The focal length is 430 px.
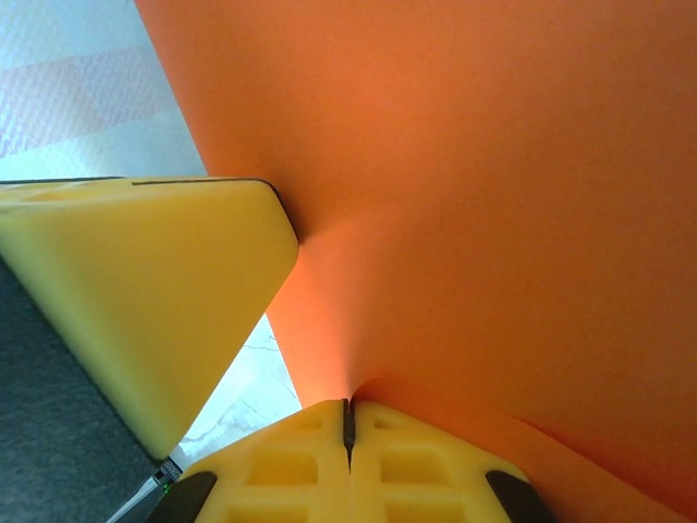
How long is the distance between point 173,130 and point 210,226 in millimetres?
47

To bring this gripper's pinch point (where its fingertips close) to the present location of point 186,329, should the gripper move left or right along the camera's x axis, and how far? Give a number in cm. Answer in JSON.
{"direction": "left", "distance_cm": 2.1}

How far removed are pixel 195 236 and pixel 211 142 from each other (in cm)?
3.4

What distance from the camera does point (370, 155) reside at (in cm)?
5.7

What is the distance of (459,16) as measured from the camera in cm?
4.2

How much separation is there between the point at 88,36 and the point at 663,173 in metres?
0.116

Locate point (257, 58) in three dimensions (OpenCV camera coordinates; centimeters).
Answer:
(-1.3, -3.0, 6.3)

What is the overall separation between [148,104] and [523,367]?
0.304 ft

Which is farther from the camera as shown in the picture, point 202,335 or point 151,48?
point 151,48

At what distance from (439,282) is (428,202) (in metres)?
0.012

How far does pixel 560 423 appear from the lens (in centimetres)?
5.7

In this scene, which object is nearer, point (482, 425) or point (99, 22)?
point (482, 425)

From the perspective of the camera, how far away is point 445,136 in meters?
0.049

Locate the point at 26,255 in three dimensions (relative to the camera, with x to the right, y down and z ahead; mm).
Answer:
(-31, -1, 42)

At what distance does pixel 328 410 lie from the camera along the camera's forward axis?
84mm

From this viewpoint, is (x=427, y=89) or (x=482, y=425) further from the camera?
(x=482, y=425)

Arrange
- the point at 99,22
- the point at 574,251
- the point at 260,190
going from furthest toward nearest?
the point at 99,22 > the point at 260,190 > the point at 574,251

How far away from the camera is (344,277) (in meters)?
0.074

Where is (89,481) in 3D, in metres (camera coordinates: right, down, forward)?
(-0.029, 0.025, 0.049)

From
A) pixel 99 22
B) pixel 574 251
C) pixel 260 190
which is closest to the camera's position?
pixel 574 251

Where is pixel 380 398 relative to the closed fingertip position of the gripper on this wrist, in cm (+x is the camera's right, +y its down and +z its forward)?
(0.6, -0.8, -0.7)

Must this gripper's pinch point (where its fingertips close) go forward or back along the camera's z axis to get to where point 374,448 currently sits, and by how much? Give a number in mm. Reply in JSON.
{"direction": "back", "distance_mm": 23}

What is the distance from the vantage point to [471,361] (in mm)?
64

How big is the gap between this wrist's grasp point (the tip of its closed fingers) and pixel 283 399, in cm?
3.7

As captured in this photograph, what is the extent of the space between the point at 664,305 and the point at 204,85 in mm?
74

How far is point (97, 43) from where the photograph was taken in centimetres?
9.8

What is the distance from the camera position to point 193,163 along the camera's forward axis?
0.094 meters
